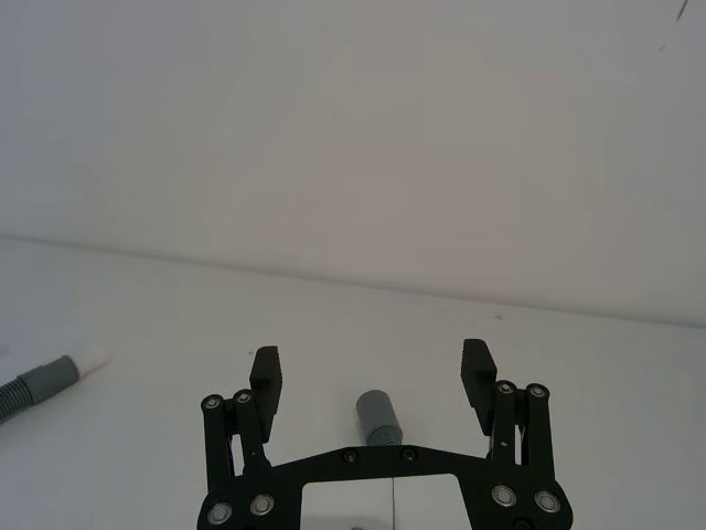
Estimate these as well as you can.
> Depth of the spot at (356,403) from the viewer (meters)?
0.347m
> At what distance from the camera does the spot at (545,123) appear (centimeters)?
44.1cm
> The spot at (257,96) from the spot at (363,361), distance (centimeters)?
30.4cm
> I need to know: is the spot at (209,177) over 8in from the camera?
Yes
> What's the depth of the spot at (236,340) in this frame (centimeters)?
43.3cm
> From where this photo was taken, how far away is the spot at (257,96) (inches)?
18.5in
